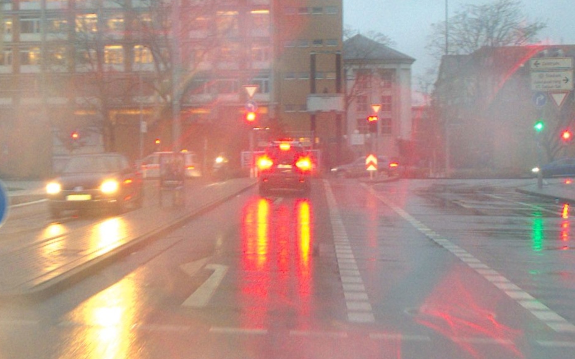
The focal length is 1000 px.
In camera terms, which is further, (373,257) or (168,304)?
(373,257)

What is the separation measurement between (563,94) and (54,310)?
117 feet

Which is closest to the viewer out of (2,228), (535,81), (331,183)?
(2,228)

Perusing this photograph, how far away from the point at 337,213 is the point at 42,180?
4119cm

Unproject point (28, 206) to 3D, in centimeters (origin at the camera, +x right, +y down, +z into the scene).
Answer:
(-268, 27, 1017)

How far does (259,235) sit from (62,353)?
41470 millimetres

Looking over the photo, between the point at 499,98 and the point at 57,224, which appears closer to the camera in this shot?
the point at 57,224

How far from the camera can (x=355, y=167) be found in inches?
2010

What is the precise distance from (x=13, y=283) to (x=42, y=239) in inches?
20.6

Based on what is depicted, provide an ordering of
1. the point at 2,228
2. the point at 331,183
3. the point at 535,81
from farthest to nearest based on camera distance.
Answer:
the point at 331,183, the point at 535,81, the point at 2,228

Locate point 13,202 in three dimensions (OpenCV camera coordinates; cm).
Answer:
(-282, 22, 1008)

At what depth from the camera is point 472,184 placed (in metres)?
43.5

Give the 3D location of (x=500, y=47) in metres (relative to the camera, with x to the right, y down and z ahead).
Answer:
(8.93, -5.32, 42.99)

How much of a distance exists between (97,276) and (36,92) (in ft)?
6.33

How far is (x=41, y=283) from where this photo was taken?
10133 millimetres

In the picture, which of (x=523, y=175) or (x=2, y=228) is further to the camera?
(x=523, y=175)

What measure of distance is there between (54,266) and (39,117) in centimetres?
148

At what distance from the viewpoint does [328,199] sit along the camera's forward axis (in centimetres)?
5124

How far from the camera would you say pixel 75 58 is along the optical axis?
1027cm

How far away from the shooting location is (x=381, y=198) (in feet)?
177

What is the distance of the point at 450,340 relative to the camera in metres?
8.46

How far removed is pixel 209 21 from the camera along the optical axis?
50.7 metres

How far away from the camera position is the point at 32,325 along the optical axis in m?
10.1
